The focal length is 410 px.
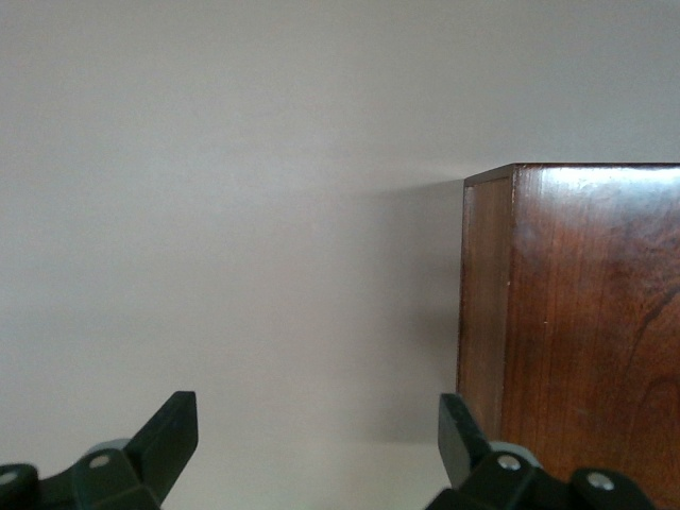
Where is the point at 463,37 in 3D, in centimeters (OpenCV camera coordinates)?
(16.6, -30.5, 56.2)

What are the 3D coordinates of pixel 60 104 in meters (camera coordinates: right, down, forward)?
(-0.423, -0.231, 0.609)

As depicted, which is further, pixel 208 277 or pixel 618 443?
pixel 208 277

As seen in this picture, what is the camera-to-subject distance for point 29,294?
2.124 ft

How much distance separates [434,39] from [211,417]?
0.654 metres

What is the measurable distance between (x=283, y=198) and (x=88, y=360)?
410mm

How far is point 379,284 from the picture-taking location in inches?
24.04

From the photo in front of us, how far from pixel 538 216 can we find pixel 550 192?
2.4 centimetres

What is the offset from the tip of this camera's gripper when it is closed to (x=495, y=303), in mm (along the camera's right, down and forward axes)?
(170, -16, 268)

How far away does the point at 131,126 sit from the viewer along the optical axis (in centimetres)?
60.6

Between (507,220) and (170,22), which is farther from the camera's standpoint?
(170,22)

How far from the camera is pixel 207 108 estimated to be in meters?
0.596

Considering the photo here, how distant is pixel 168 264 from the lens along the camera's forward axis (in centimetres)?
62.8

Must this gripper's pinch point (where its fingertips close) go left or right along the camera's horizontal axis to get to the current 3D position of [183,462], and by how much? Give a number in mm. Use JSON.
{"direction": "left", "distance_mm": 45}

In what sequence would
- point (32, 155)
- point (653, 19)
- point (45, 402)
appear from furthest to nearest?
1. point (45, 402)
2. point (32, 155)
3. point (653, 19)

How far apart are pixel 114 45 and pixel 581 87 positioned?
2.185 ft

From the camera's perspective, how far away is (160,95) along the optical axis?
23.53 inches

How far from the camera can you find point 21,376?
0.665 metres

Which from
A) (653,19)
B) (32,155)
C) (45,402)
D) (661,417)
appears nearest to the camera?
(661,417)

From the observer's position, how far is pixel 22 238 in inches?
25.08

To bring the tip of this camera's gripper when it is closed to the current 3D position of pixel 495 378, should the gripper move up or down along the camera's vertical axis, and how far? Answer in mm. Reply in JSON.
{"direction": "down", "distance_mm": 62}

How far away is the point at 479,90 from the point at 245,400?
57.5 centimetres

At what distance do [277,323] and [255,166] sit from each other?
23.7cm

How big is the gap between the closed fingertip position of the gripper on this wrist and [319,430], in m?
0.523

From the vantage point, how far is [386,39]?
0.569 m

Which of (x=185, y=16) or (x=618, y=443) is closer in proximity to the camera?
(x=618, y=443)

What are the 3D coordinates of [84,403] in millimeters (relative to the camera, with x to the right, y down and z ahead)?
(-421, 234, 664)
